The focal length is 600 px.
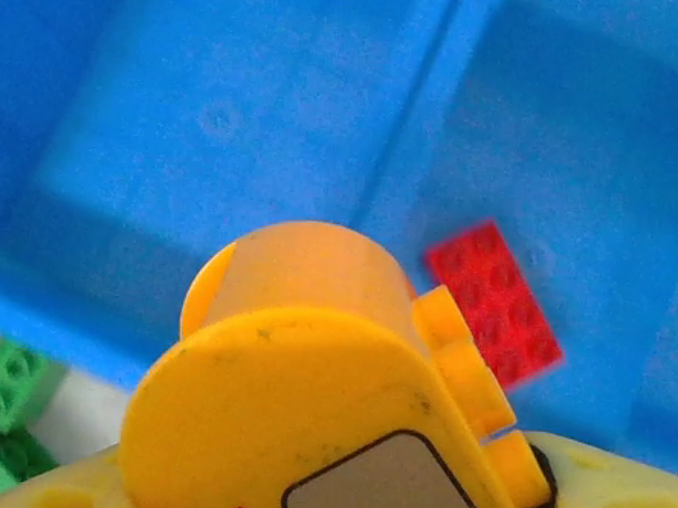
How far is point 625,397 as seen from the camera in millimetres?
257

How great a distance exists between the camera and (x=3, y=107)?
22.5cm

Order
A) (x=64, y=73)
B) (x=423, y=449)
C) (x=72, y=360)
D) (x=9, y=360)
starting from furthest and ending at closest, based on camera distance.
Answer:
1. (x=64, y=73)
2. (x=9, y=360)
3. (x=72, y=360)
4. (x=423, y=449)

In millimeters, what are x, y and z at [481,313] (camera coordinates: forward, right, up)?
(242, 58, -24)

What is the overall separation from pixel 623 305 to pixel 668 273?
2.5 centimetres

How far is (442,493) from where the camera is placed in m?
0.07

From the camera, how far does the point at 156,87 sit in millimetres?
266

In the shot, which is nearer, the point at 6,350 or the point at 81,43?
the point at 6,350

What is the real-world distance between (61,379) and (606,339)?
233 millimetres

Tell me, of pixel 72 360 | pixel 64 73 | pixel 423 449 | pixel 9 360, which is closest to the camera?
pixel 423 449

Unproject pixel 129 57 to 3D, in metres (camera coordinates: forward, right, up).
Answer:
(0.267, -0.094, 0.088)

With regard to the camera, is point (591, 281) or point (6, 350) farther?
point (591, 281)

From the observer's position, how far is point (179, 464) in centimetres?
6.7

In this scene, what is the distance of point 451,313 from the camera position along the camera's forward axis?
8.0 centimetres

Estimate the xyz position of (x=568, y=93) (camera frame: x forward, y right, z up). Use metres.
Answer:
(0.269, 0.105, 0.073)

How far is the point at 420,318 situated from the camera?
81 mm

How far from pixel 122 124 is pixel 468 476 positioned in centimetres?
24.0

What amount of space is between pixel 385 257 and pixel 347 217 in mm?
65

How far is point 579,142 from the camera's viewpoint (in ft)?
0.88

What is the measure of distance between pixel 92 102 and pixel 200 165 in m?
0.06

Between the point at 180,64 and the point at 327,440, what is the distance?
23.8 centimetres

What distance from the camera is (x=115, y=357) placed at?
0.673 ft

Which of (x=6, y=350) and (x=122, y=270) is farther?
(x=122, y=270)
